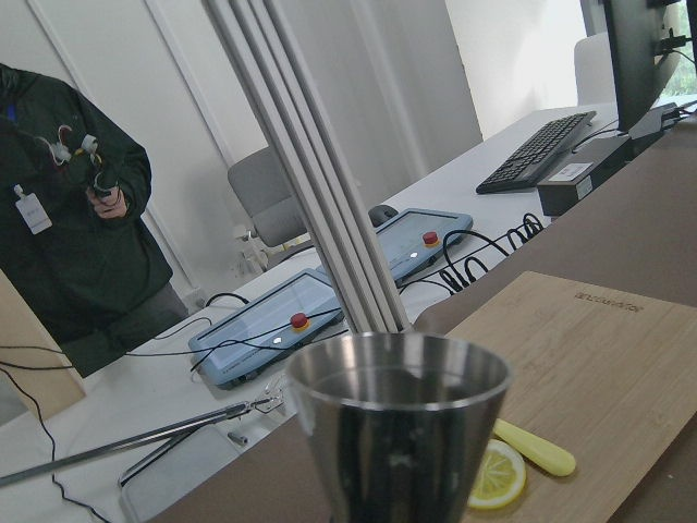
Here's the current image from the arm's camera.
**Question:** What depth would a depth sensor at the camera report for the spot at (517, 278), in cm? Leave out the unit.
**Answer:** 61.7

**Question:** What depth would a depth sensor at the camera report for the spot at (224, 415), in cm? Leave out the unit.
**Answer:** 73.9

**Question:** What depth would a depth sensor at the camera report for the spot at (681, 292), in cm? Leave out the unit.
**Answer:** 51.8

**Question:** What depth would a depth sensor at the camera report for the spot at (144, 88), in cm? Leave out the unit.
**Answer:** 220.2

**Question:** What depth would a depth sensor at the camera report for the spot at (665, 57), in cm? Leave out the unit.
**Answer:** 101.3

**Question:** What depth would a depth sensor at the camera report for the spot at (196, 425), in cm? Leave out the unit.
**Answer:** 73.1

